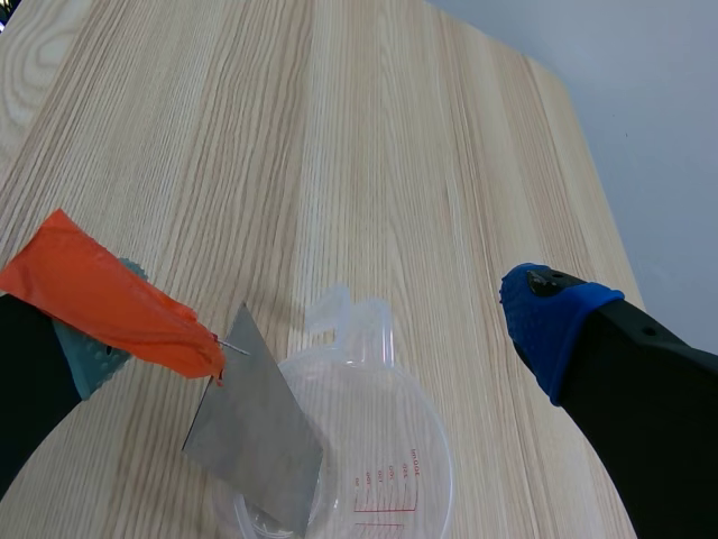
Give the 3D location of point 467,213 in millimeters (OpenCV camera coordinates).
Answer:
(92, -48, 402)

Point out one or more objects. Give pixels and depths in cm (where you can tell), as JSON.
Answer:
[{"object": "grey metal sheet", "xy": [252, 432]}, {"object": "orange tag", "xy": [107, 297], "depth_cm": 8.0}]

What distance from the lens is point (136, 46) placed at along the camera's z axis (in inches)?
12.57

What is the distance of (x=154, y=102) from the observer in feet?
1.00

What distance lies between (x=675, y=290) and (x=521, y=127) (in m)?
0.48

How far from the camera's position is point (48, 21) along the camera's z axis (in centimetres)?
29.6

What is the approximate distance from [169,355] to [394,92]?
40.1 centimetres

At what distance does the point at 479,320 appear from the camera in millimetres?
347

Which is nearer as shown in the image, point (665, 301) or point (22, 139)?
point (22, 139)

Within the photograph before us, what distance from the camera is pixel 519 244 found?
1.365 ft

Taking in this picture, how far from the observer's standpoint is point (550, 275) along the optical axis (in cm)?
8.8

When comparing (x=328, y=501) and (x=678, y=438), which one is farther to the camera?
(x=328, y=501)

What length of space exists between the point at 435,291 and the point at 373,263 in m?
0.06

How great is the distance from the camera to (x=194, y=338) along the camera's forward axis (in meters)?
0.09

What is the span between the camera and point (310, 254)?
11.98 inches

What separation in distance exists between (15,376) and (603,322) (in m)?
0.10

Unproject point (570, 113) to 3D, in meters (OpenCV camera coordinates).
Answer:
(0.284, -0.213, 0.606)

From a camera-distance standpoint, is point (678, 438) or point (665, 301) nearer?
point (678, 438)
